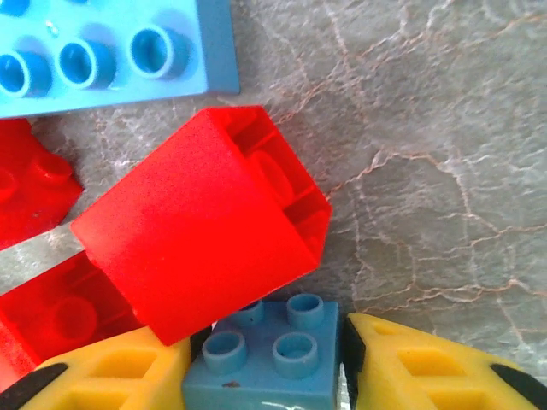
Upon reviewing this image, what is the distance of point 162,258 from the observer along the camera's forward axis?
0.199 feet

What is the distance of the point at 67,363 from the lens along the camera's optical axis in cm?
6.4

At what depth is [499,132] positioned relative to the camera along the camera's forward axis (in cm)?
7.1

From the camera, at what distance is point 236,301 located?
0.202 feet

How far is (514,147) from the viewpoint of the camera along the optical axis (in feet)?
0.233

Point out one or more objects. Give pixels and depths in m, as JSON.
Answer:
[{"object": "larger light blue brick", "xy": [111, 51], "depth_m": 0.065}, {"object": "tilted red lego", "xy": [205, 256], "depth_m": 0.059}, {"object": "small blue lego", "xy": [273, 365], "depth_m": 0.070}]

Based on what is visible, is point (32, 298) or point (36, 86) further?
point (32, 298)

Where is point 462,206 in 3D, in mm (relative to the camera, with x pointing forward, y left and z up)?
(77, -43, -1)

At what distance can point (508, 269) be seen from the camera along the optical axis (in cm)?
7.9

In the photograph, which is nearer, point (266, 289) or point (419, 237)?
point (266, 289)

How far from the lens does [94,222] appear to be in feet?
0.201

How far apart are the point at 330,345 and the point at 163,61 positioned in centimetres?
6.9

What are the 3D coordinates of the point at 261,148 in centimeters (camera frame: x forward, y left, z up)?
(6.6, 0.3, 1.1)

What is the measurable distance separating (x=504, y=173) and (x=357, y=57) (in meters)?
0.041

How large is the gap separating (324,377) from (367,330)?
0.018 m

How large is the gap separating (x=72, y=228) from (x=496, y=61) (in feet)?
0.295

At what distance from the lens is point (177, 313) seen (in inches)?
2.52
